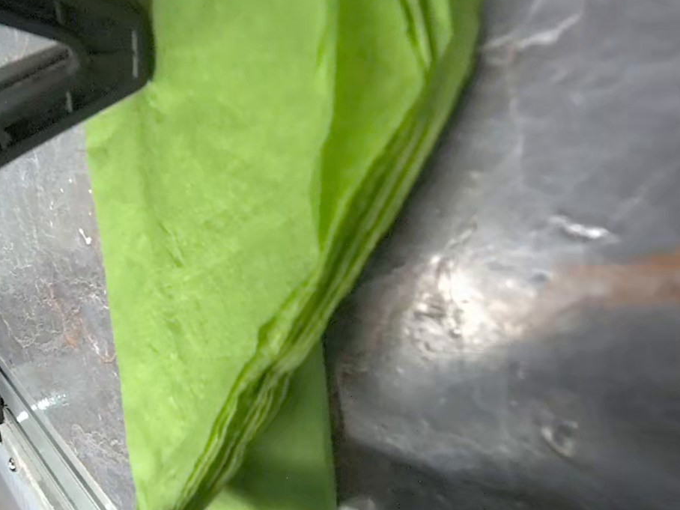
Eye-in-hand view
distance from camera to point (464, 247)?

7.9 cm

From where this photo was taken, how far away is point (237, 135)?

9.1 cm

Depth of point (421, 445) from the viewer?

9.1 cm

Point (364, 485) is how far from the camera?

10.2 cm

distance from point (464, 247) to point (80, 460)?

21.8 cm

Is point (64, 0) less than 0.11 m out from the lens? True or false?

True

